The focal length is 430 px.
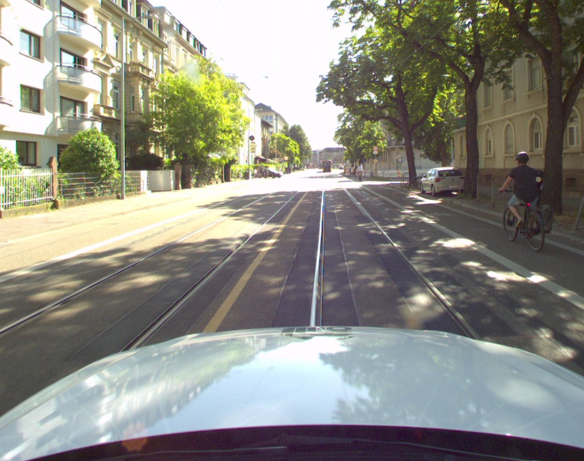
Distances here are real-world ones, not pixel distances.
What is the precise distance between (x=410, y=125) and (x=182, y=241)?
25009 millimetres

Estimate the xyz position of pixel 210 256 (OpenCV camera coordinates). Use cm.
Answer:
(-141, 41, 774)

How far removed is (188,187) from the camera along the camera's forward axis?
103ft

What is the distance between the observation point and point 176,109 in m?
33.9

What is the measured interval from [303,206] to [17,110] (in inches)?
621

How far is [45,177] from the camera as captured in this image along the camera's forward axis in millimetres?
15446

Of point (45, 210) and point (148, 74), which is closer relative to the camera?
point (45, 210)

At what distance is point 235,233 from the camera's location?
10.3 m

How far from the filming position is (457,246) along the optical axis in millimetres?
8177

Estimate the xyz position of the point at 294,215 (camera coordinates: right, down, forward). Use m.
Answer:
(0.08, -0.50, 13.70)

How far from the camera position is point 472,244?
8.34 metres

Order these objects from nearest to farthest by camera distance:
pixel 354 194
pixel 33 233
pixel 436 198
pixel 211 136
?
1. pixel 33 233
2. pixel 436 198
3. pixel 354 194
4. pixel 211 136

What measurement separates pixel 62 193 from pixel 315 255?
1355 cm

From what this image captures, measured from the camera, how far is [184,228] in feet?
36.7

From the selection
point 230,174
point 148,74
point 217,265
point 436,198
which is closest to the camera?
point 217,265

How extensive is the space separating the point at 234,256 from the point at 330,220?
527 centimetres

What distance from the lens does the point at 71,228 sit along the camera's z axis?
1190cm

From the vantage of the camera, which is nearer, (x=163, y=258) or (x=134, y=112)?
(x=163, y=258)

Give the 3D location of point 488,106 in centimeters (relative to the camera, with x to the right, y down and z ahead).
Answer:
(1231, -762, 2562)

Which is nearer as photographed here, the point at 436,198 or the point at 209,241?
the point at 209,241

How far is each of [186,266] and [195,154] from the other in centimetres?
2793

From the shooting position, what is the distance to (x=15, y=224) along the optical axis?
12063mm

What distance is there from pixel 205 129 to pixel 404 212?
72.1ft
